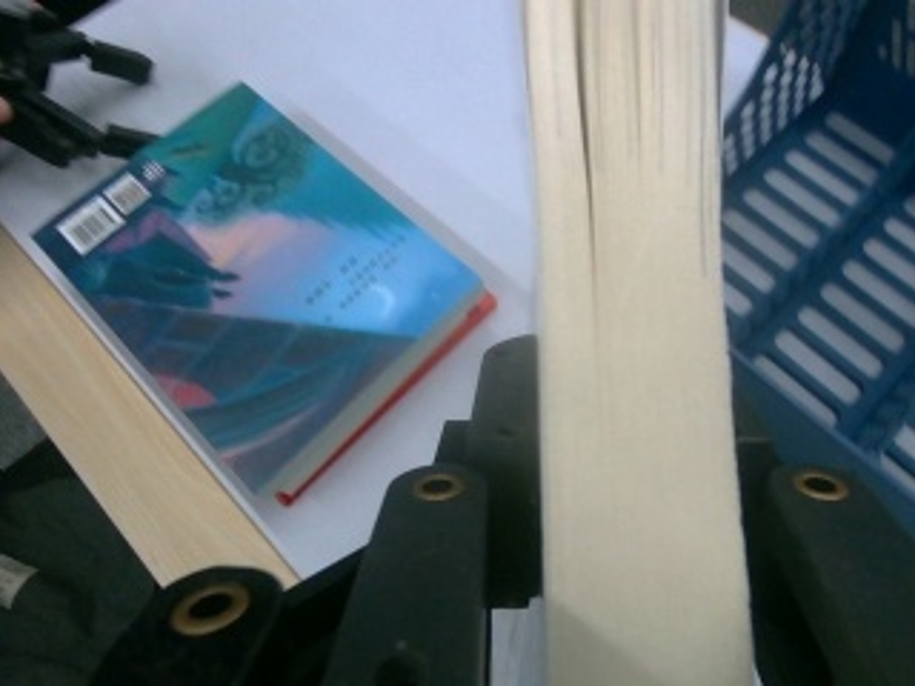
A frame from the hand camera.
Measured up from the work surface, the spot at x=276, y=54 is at 0.0cm.
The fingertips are 26.3cm off the work surface.
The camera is 37.1cm above the work surface.
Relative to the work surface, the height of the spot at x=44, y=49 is 6.9cm.
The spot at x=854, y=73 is 2.0cm above the work surface.
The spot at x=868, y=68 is 2.7cm above the work surface.
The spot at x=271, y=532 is 1.5cm above the work surface.
